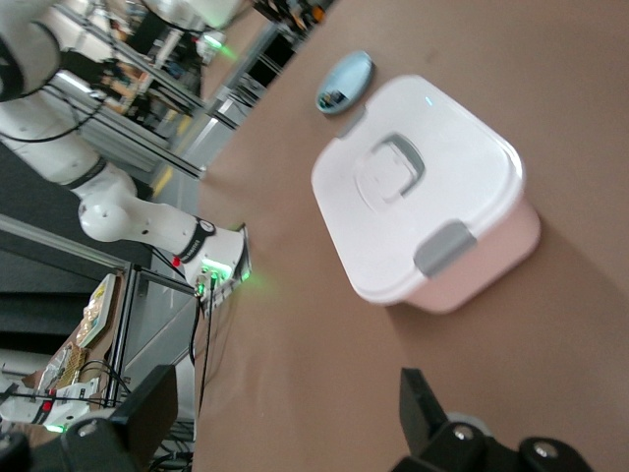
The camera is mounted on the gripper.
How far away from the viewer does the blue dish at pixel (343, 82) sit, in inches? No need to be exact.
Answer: approx. 40 inches
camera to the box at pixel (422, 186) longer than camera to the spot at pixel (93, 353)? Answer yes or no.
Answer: no
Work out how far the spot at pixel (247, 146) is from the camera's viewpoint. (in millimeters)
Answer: approx. 1362 millimeters
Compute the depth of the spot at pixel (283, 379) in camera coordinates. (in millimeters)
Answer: approx. 716 millimeters
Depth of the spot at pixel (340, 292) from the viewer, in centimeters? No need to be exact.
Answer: approx. 71 centimeters
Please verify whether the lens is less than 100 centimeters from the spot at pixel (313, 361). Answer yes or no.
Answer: yes
